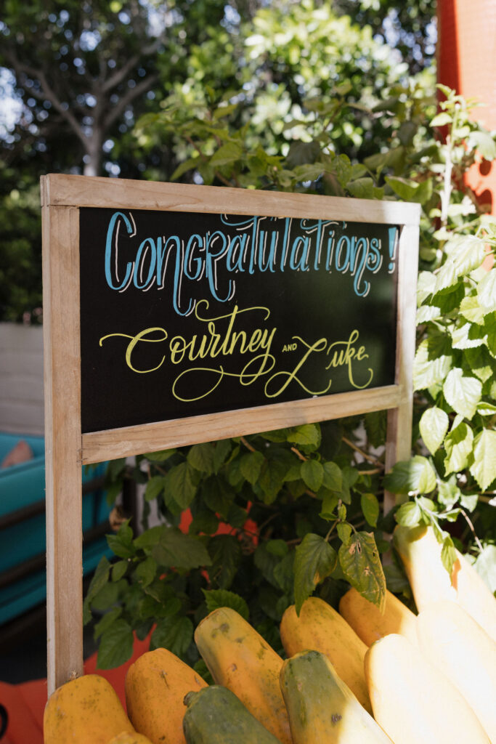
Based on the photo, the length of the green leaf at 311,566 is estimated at 11cm.
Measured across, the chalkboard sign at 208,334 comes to 60cm.
